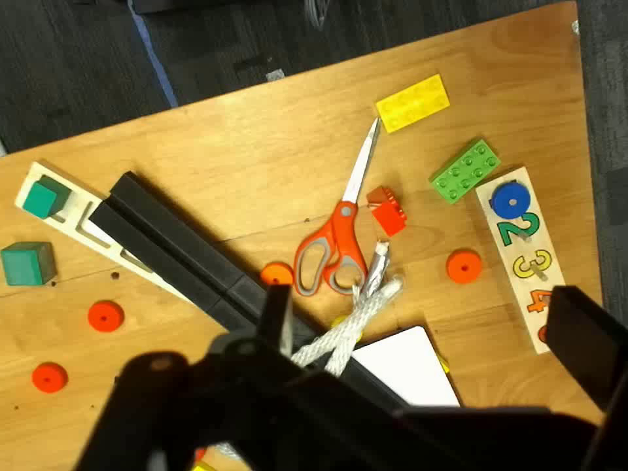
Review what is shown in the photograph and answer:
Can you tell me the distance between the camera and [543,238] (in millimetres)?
496

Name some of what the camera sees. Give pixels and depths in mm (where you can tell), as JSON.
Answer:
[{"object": "white board", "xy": [411, 366], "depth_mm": 535}, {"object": "white rope", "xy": [346, 328]}, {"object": "wooden peg board", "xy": [519, 261], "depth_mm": 505}]

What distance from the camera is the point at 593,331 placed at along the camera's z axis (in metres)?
0.13

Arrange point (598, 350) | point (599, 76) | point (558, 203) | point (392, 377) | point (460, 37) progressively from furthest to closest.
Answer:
point (599, 76)
point (392, 377)
point (558, 203)
point (460, 37)
point (598, 350)

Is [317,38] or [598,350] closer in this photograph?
[598,350]

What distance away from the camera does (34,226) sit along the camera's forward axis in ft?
1.72

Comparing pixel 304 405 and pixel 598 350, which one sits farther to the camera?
pixel 598 350

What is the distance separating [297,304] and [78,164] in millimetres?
272

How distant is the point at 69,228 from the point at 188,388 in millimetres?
461

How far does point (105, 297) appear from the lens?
0.55 meters

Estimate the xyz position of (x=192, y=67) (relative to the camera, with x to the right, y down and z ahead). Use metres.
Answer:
(-0.335, -0.467, 1.347)

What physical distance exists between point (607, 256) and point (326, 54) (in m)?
1.01

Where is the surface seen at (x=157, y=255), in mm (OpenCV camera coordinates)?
(-159, 21, 498)

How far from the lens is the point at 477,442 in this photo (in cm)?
8.6

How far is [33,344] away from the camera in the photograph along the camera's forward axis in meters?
0.57

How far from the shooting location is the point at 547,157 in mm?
482

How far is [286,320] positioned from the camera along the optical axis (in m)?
0.14

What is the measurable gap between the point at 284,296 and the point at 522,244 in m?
0.42
